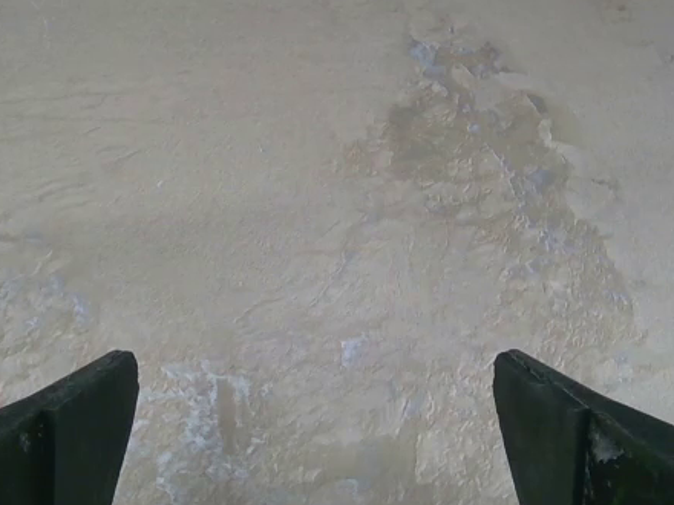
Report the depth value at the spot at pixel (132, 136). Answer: 22.3 centimeters
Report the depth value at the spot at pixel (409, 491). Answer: 17.8 centimeters
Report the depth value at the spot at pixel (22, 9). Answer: 24.3 centimeters
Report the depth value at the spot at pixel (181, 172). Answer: 21.9 centimeters
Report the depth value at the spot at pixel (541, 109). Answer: 26.8 centimeters
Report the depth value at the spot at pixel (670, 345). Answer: 22.1 centimeters
